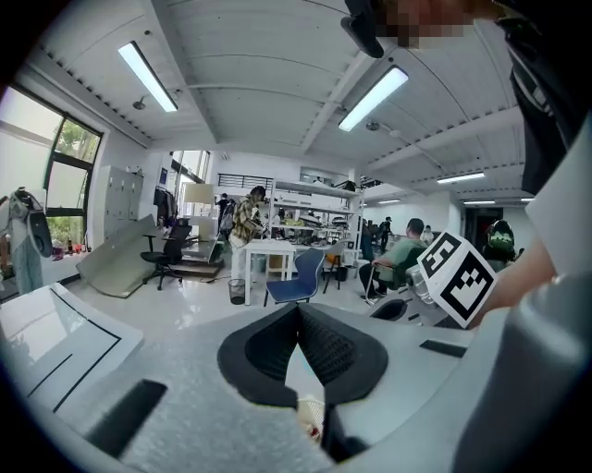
farther target (the point at [390, 194], the point at [317, 107]) - the point at [390, 194]
farther target (the point at [302, 235], the point at [407, 183]) - the point at [407, 183]
farther target (the point at [304, 218], the point at [296, 287]) - the point at [304, 218]
measured depth of the point at [352, 235] - 3.1 m
